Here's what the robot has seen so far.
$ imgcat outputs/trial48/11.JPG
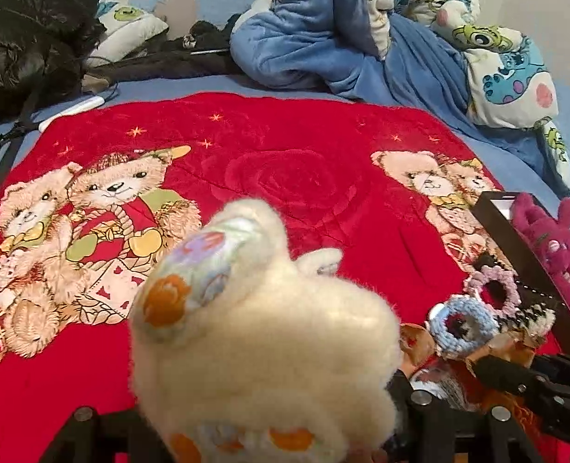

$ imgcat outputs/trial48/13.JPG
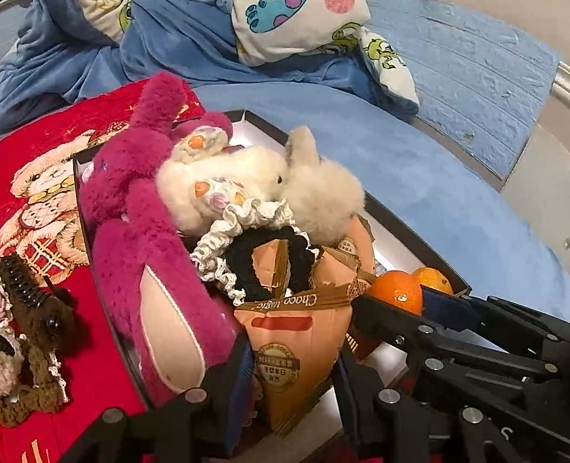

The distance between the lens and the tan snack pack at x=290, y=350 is 0.092 m.
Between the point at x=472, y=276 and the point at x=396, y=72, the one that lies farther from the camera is the point at x=396, y=72.
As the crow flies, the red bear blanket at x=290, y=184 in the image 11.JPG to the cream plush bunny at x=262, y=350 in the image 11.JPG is 0.287 m.
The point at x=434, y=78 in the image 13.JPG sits 0.619 m from the camera.
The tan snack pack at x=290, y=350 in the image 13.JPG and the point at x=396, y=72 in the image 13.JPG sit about 0.741 m from each other.
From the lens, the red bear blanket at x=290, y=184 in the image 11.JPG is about 0.335 m away.
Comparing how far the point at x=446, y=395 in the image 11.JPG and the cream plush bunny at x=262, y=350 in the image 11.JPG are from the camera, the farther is the point at x=446, y=395 in the image 11.JPG.
